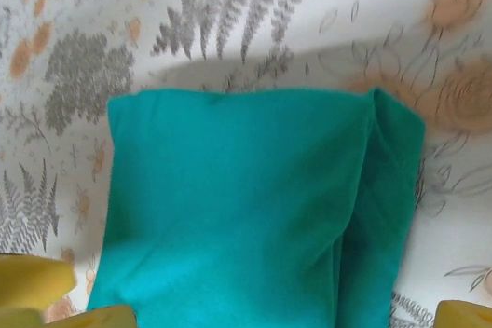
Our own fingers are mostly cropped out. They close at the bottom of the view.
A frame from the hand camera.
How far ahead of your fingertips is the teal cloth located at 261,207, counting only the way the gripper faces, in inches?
The teal cloth located at 261,207 is 1.9 inches ahead.
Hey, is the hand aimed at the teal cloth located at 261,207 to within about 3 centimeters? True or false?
true
